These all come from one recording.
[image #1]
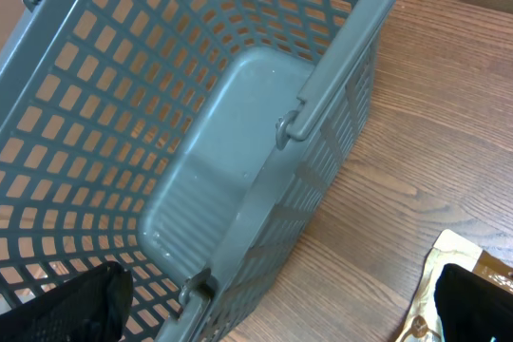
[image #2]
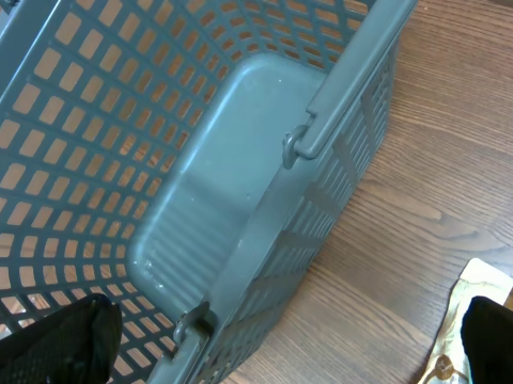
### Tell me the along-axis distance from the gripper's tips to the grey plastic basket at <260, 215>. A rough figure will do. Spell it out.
seven centimetres

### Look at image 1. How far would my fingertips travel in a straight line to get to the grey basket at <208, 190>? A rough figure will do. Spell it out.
thirty-eight centimetres

